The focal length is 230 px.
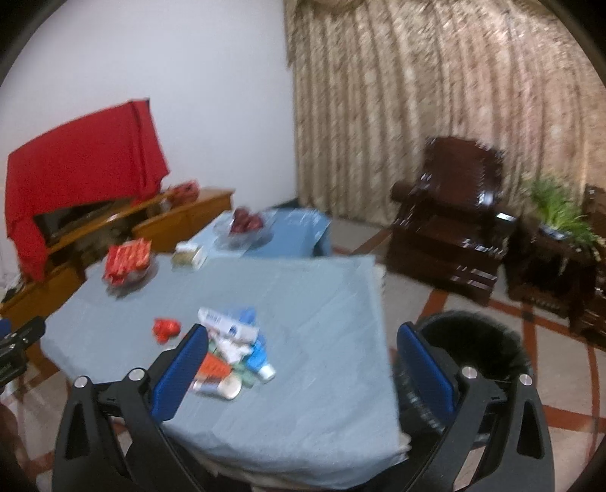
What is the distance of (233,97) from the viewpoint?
181.6cm

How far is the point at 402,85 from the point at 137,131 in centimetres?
220.4

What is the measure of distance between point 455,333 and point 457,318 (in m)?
0.041

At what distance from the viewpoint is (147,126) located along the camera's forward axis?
1.076m

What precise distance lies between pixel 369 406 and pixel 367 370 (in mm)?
79

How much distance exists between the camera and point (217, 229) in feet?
3.031

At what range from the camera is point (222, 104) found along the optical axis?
5.745ft

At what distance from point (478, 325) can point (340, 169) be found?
89.64 inches

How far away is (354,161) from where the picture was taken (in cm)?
228.2

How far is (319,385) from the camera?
0.384 m

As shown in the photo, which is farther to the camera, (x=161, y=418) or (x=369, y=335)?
(x=369, y=335)

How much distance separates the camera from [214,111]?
172.3 centimetres

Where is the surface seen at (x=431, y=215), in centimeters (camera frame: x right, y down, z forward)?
(102.0, -34.0, 163.8)

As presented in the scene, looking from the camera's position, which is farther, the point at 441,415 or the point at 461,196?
the point at 461,196

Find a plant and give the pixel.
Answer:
[559, 212]

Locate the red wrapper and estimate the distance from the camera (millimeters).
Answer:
(166,328), 499 millimeters

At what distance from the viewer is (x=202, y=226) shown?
1.577m

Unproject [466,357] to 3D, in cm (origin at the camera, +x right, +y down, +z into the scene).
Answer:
(43.0, 26.2, 45.9)

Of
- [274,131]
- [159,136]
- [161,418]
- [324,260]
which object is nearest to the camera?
[161,418]
